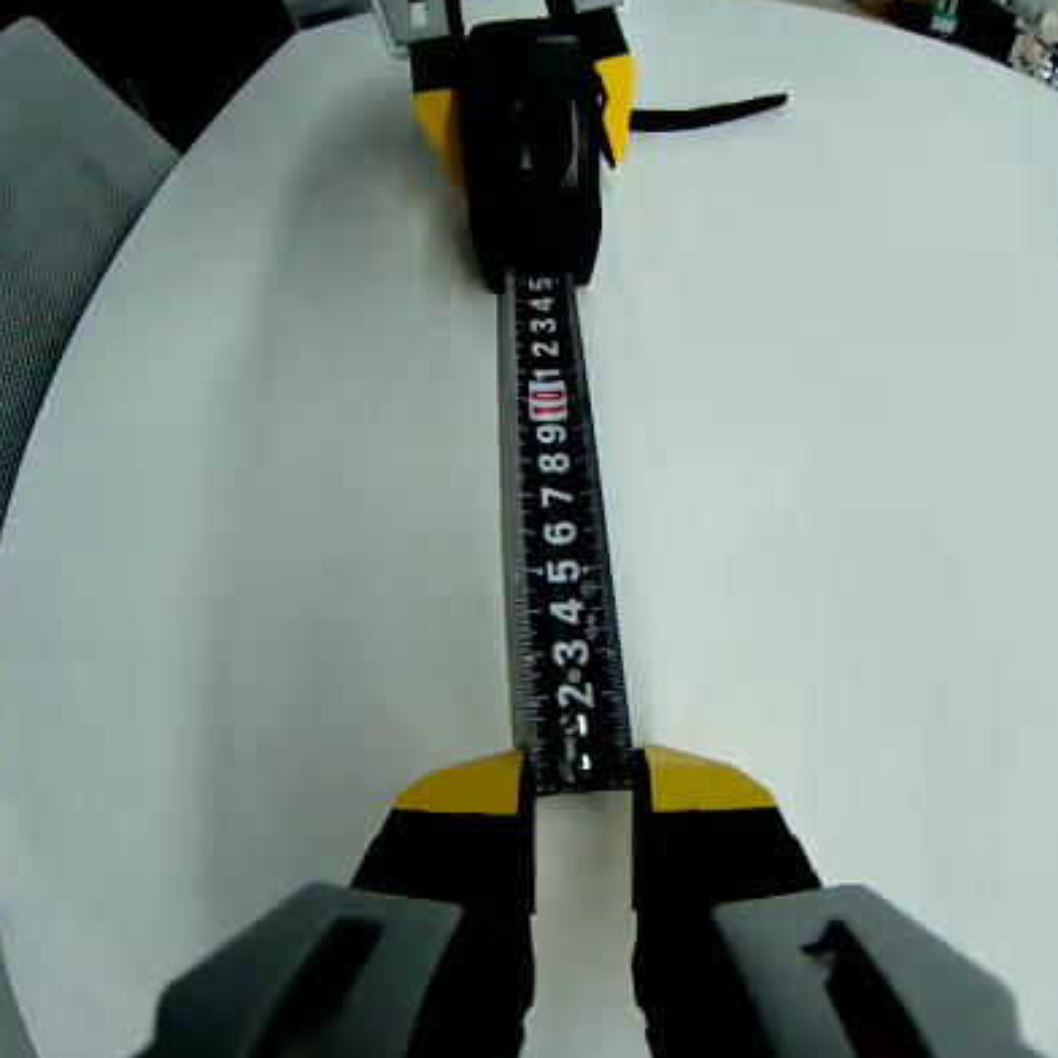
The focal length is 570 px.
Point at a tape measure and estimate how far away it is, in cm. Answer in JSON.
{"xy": [576, 738], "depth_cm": 11.1}
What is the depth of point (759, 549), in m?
0.151
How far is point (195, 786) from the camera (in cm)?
11.3
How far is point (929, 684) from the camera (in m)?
0.132
